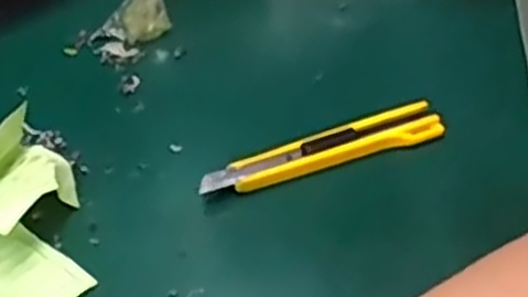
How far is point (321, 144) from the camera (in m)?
0.427
